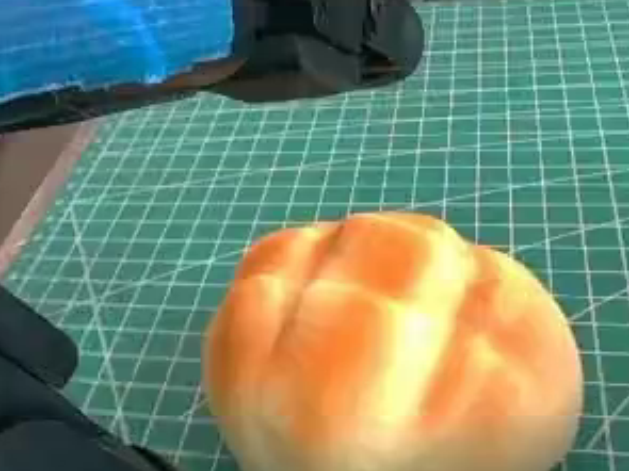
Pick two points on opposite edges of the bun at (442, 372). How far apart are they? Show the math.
True size ≈ 7.6 cm
Opposite edges: (203, 372), (583, 372)
Size in pixels = 583 - 203 = 380 px
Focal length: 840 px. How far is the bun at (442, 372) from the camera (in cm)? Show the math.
Distance = focal length * true size / size in pixels = 840 * 7.6 / 380 = 16.8 cm
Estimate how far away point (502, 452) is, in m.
0.152
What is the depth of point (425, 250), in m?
0.171
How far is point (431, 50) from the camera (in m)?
0.328
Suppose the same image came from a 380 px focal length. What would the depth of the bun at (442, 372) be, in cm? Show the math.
Distance = focal length * true size / size in pixels = 380 * 7.6 / 380 = 7.6 cm
